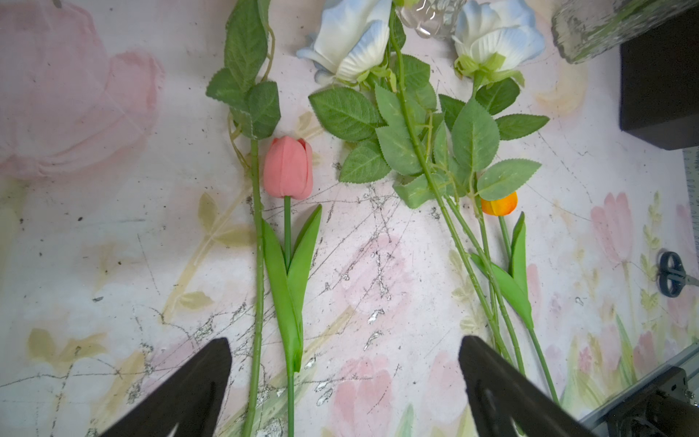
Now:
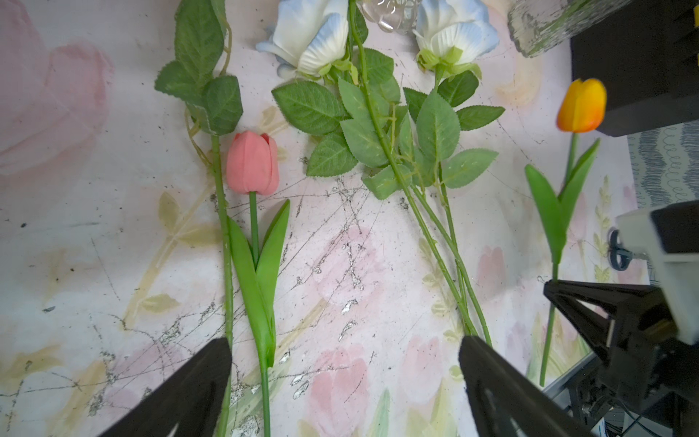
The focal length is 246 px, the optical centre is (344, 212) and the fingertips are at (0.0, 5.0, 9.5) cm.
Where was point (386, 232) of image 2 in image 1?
[416, 242]
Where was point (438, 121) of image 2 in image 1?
[476, 130]
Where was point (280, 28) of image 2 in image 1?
[322, 35]
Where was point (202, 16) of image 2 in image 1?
[250, 25]
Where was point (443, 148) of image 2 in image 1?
[480, 158]
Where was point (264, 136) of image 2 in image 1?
[301, 141]
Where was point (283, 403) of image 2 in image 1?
[307, 409]
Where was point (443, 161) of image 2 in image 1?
[479, 172]
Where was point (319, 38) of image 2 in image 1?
[360, 45]
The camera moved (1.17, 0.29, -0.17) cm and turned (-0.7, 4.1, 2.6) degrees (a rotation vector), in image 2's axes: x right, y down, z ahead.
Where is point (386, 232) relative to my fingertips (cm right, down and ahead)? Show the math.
Match in image 1: (416, 242)
Lens distortion: small
Without the rotation = (416, 242) rotated by (0.7, -4.1, -2.6) degrees = (398, 236)
Disparity in x = 398 - 386 = 12 px
Pixels from centre = 398 - 344 = 54 px
Depth = (focal length × move right - pixels from centre × move ahead) / disparity = (246 × 1.17 - 54 × (-0.17)) / 12 = (287.82 - (-9.18)) / 12 = 297 / 12 = 24.8 cm
Right of the camera = (x - centre x) × depth / focal length = (386 - 344) × 24.8 / 246 = 4.2 cm
Down from the camera = (y - centre y) × depth / focal length = (232 - 212) × 24.8 / 246 = 2.0 cm
Offset = (right, down, depth) - fingertips = (4.2, 2.0, 24.8) - (0.0, 5.0, 9.5) = (4.2, -3.0, 15.3) cm
Between the fingers? no
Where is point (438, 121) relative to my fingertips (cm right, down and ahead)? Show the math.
Match in image 1: (476, 130)
Lens distortion: small
Without the rotation = (476, 130) rotated by (0.7, -4.1, -2.6) degrees = (451, 124)
Disparity in x = 451 - 438 = 13 px
Pixels from centre = 451 - 344 = 107 px
Depth = (focal length × move right - pixels from centre × move ahead) / disparity = (246 × 1.17 - 107 × (-0.17)) / 13 = (287.82 - (-18.19)) / 13 = 306.01 / 13 = 23.5 cm
Right of the camera ≈ 9.0 cm
Down from the camera ≈ -8.2 cm
Offset = (right, down, depth) - fingertips = (9.0, -8.2, 23.5) - (0.0, 5.0, 9.5) = (9.0, -13.2, 14.0) cm
Between the fingers? no
